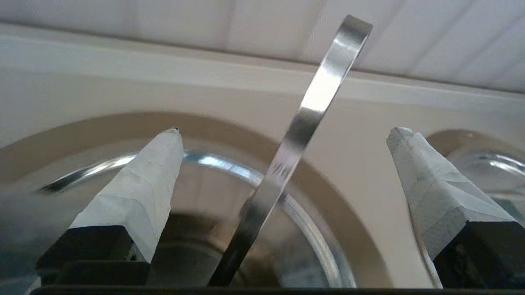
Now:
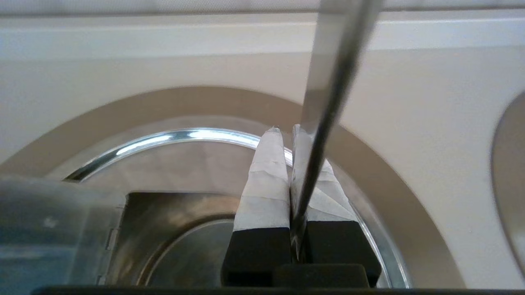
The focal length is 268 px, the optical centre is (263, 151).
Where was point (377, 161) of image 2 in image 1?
[330, 190]
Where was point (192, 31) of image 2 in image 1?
[171, 61]
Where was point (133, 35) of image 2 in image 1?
[109, 56]
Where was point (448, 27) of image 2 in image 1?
[377, 87]
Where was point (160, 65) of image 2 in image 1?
[133, 88]
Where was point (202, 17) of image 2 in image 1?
[180, 49]
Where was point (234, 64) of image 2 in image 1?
[207, 96]
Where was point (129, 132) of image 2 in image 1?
[105, 152]
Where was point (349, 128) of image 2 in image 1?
[308, 161]
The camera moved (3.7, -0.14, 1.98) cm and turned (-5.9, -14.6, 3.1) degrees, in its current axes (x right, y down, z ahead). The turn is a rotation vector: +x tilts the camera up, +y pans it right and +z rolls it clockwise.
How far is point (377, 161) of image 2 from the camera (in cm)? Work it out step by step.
In image 1: (330, 190)
Lens distortion: small
Corrected for the turn = (330, 190) rotated by (5.9, 14.6, -3.1) degrees = (410, 159)
Disparity in x = 410 - 377 = 33 px
Pixels from centre = 410 - 263 = 147 px
Depth = (focal length * move right - pixels from centre * move ahead) / disparity = (268 * 3.7 - 147 * 1.98) / 33 = (991.6 - 291.06) / 33 = 700.54 / 33 = 21.2 cm
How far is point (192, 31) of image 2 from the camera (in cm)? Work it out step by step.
In image 1: (171, 61)
Lens distortion: small
Corrected for the turn = (171, 61) rotated by (5.9, 14.6, -3.1) degrees = (235, 38)
Disparity in x = 235 - 192 = 43 px
Pixels from centre = 235 - 263 = -28 px
Depth = (focal length * move right - pixels from centre * move ahead) / disparity = (268 * 3.7 - (-28) * 1.98) / 43 = (991.6 - (-55.44)) / 43 = 1047.04 / 43 = 24.3 cm
